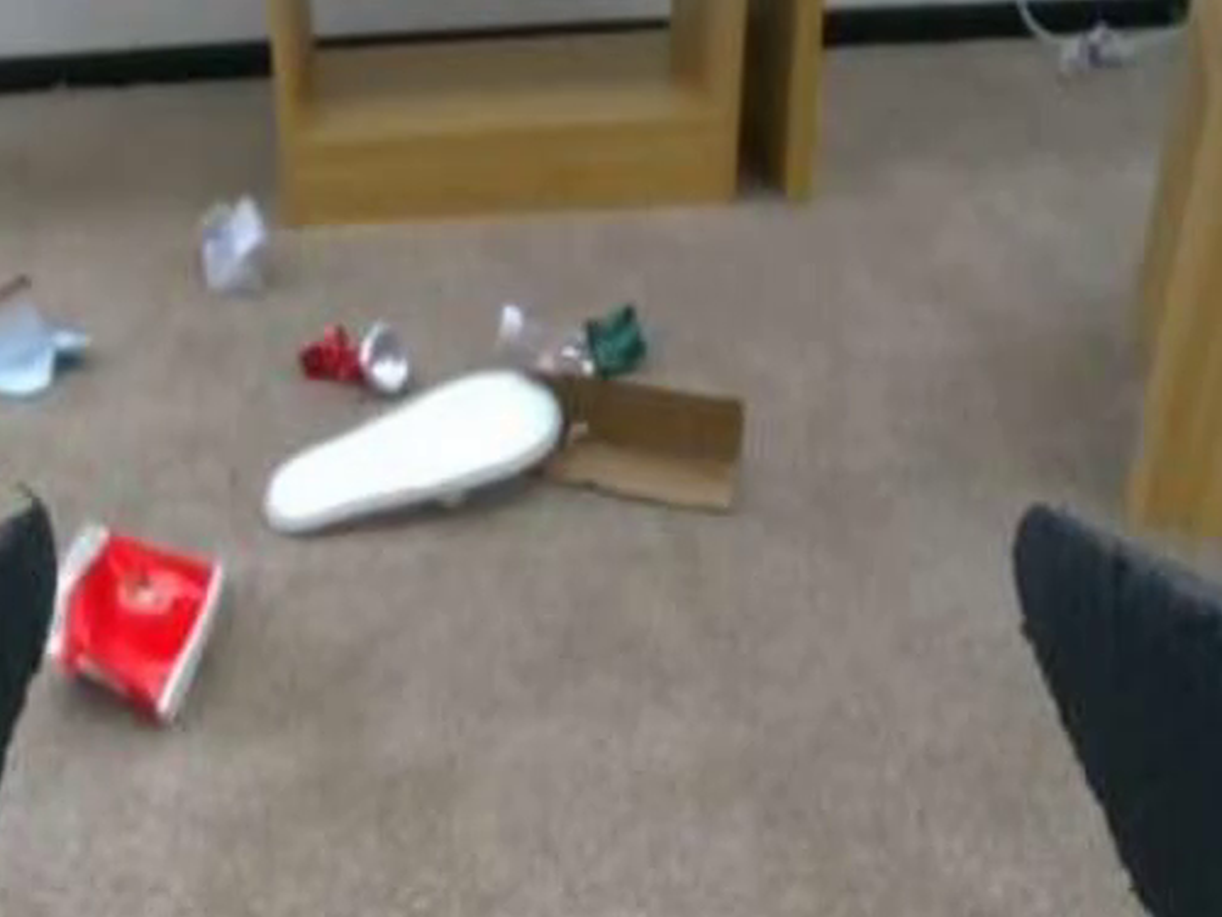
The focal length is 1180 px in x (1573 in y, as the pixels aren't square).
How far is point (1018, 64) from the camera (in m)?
1.930
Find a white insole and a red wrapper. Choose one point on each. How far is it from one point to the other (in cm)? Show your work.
White insole: at (479, 430), depth ≈ 99.3 cm
Red wrapper: at (137, 601), depth ≈ 85.1 cm
Difference in the image plane ≈ 27.2 cm
Depth difference = 99.3 − 85.1 = 14.2 cm
Total distance = √(difference in the image plane² + depth difference²) = √(27.2² + 14.2²) = 30.7 cm
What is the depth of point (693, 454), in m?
1.019
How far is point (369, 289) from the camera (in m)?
1.346
